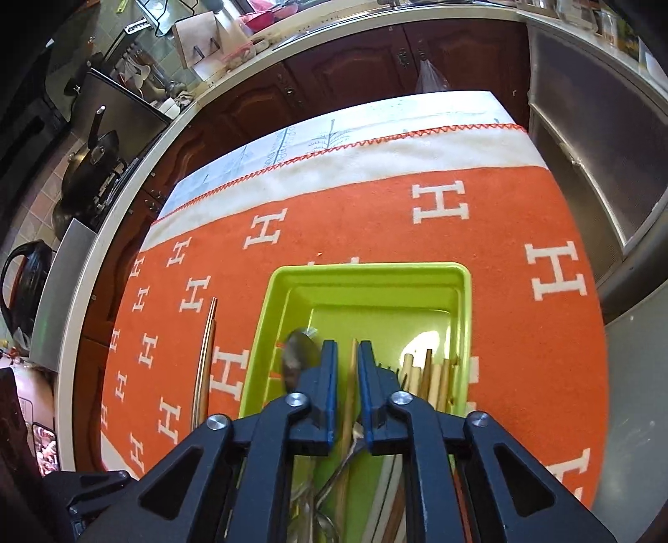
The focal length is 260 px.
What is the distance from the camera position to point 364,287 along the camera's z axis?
0.507ft

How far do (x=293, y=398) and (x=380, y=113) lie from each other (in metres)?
0.356

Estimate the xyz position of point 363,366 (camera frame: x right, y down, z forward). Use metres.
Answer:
(0.007, 0.032, 0.099)

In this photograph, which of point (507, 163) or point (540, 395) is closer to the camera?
point (540, 395)

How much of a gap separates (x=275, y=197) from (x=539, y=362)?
296 millimetres

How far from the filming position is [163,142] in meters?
0.521

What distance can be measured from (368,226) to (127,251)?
24.49 inches

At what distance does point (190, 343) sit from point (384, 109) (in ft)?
1.271

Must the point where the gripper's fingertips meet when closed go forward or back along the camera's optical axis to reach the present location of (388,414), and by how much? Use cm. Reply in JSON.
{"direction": "back", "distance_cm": 5.5}

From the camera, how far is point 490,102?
9.46 inches

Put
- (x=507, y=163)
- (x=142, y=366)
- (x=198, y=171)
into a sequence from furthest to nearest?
(x=198, y=171)
(x=142, y=366)
(x=507, y=163)

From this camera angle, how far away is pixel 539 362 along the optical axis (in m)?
0.121

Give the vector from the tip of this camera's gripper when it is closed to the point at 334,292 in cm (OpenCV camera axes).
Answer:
(-0.8, -3.2, 3.7)

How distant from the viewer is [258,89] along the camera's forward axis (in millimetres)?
615

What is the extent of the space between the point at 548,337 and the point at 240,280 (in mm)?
265

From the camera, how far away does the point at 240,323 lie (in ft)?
0.713

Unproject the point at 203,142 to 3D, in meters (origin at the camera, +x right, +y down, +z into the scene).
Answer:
(-0.501, -0.506, 0.692)

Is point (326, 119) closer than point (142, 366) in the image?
No

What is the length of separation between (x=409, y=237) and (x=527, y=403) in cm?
14.7

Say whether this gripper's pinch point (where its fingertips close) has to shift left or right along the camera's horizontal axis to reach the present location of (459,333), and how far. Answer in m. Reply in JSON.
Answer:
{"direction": "right", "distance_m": 0.057}

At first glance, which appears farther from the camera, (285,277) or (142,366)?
(142,366)

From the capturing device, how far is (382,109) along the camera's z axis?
299 millimetres

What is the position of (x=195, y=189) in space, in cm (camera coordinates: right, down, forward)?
(-29.2, -18.8, 40.9)

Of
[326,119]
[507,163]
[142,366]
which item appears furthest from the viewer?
[326,119]

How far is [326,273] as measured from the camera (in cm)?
15.2

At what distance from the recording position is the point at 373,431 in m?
0.068

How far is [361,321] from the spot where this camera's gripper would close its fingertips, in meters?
0.048
